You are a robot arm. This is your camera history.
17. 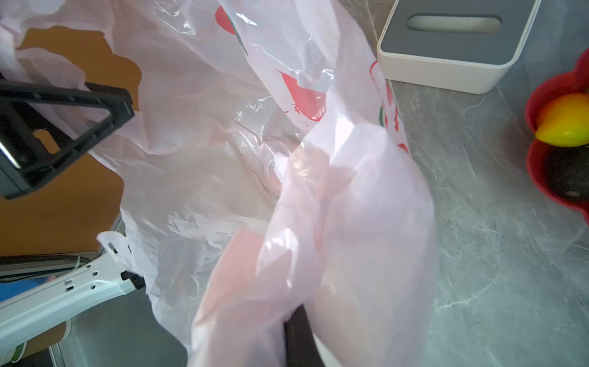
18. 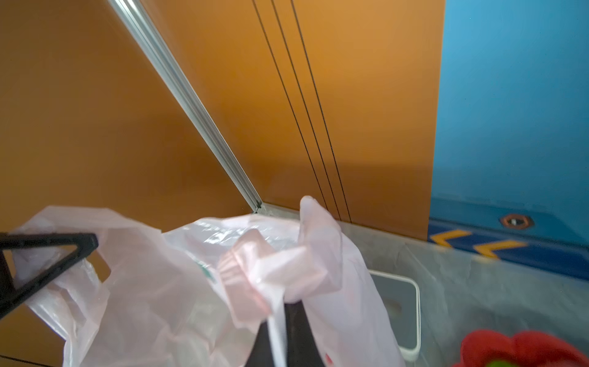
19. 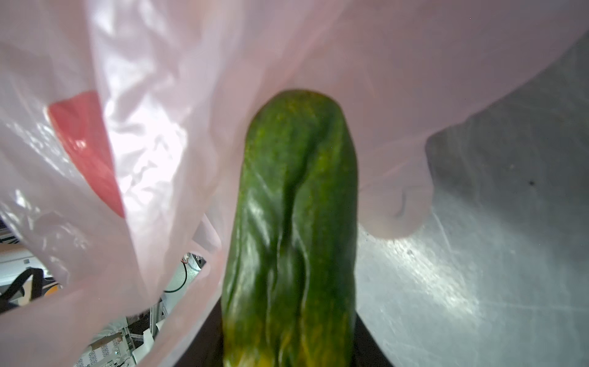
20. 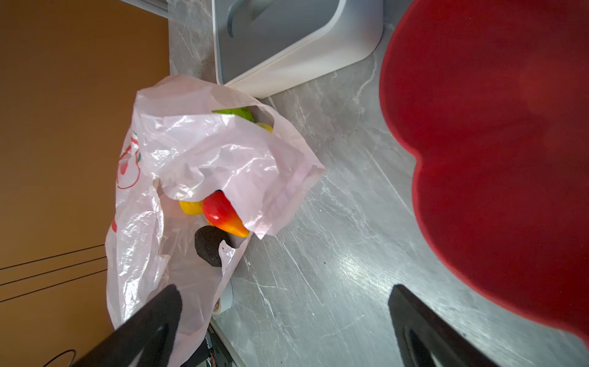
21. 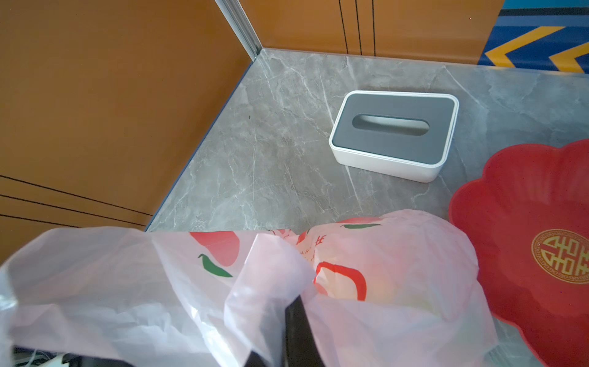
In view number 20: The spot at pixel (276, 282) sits 29.8 cm from the camera.
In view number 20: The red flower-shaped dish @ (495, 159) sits 11.3 cm from the camera.
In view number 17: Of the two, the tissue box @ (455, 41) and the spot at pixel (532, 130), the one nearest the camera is the spot at pixel (532, 130).
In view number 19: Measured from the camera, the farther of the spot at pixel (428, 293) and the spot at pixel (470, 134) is the spot at pixel (428, 293).
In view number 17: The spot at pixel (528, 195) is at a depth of 27.9 cm.
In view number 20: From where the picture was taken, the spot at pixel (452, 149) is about 11.6 cm away.
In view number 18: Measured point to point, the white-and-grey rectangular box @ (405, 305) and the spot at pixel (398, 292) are 2.4 cm apart.
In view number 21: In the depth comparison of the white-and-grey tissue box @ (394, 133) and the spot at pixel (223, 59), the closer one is the white-and-grey tissue box @ (394, 133).
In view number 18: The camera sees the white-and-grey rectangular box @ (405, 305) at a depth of 40.5 cm.
